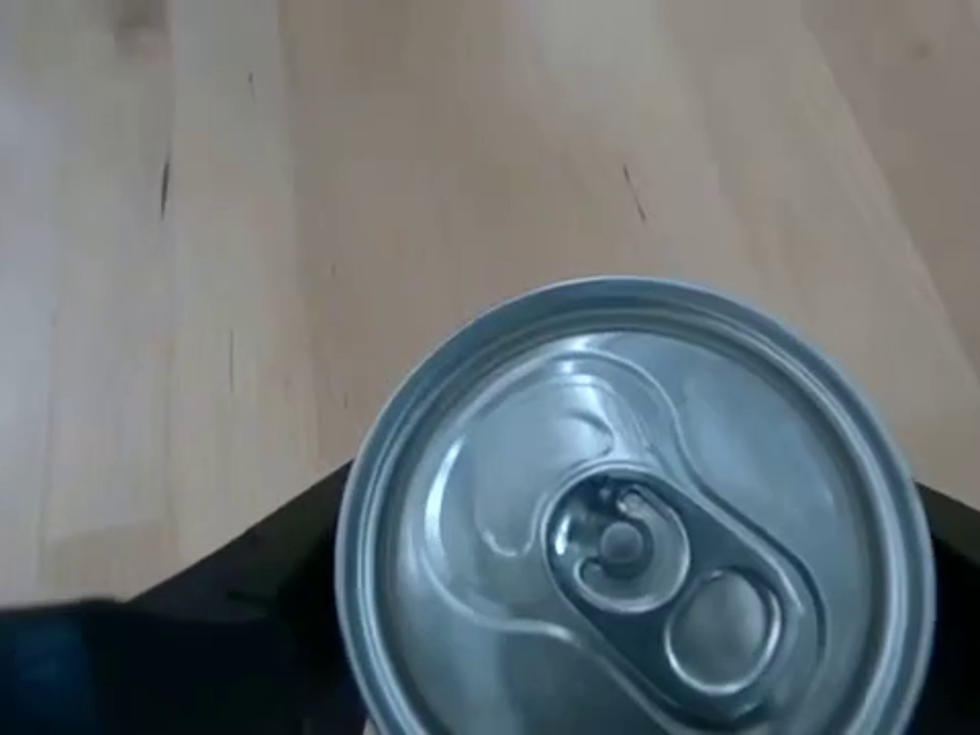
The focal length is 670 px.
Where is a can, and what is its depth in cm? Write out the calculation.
Location: (635, 562)
Opposite edges: (343, 507), (919, 504)
Size in pixels = √((919 − 343)² + (507 − 504)²) = 576 px
True size ≈ 6.3 cm
Depth = focal length × true size / size in pixels = 670 × 6.3 / 576 = 7.3 cm
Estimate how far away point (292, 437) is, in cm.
20.6
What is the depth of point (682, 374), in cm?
7.9
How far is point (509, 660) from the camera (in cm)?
7.0
